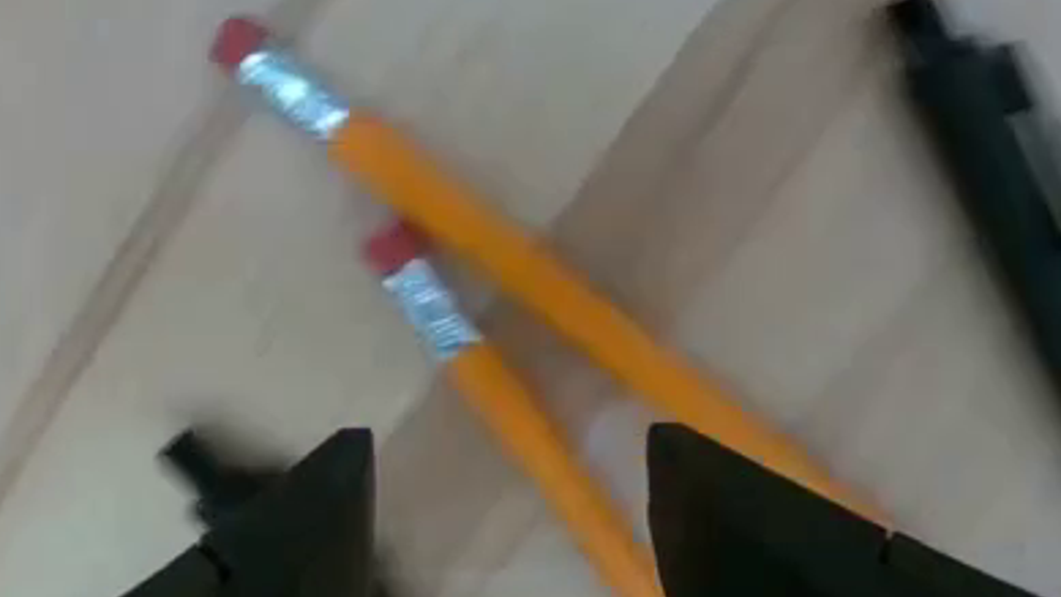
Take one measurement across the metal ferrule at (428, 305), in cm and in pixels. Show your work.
Actual size ≈ 1.4 cm
Opposite edges: (403, 268), (458, 349)
Size in the image = √((458 - 403)² + (349 - 268)²) = 98 px
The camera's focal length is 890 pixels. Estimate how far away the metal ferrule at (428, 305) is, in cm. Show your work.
Distance = focal length · actual size / size in the image = 890 · 1.4 / 98 = 12.7 cm
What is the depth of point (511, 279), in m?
0.124
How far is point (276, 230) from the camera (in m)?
0.127
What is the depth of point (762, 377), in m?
0.131
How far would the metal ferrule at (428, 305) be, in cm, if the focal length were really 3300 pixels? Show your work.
Distance = focal length · actual size / size in the image = 3300 · 1.4 / 98 = 47.1 cm
